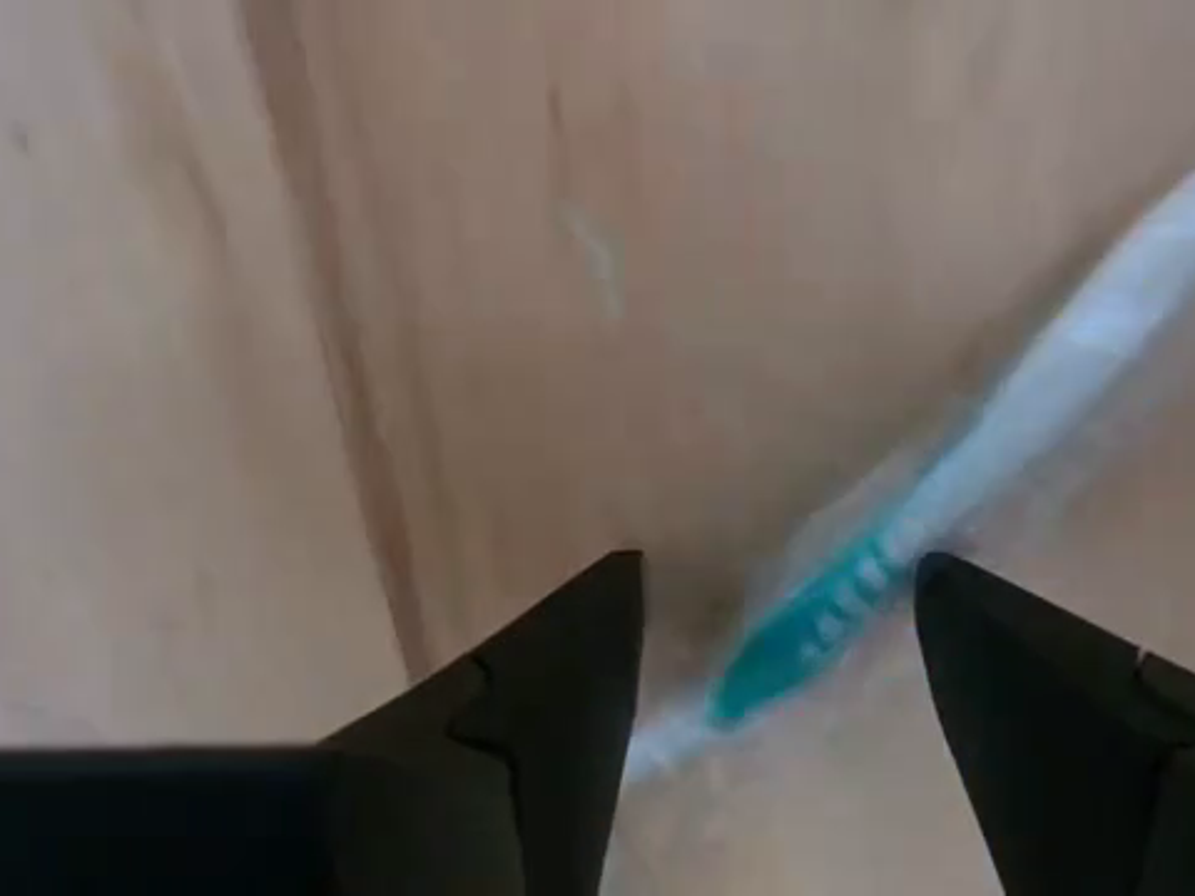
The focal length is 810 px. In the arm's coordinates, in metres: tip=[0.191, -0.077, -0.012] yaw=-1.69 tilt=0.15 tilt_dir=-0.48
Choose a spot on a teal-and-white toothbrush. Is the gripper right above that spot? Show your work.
Teal-and-white toothbrush: pixel (954, 474)
Going straight down, the gripper lands at: (781, 584)
Gap right in the image ≈ 0.024 m
Gap up in the image ≈ 0.016 m
Image right, in the arm's axes = (cos(yaw), sin(yaw)) = (cos(-1.69), sin(-1.69)) = (-0.119, -0.993)
Image up, in the arm's axes = (-sin(yaw), cos(yaw)) = (0.993, -0.119)
Move = gap right × image right + gap up × image up = 0.024 × (-0.119, -0.993) + 0.016 × (0.993, -0.119) = (0.013, -0.026) m
Target = tip + move = (0.191, -0.077) + (0.013, -0.026) = (0.204, -0.103) m
Distance to move = √(0.013² + (-0.026)²) = 0.029 m
Lined up (within 0.02 m)? 0.029 ≥ 0.02, so no
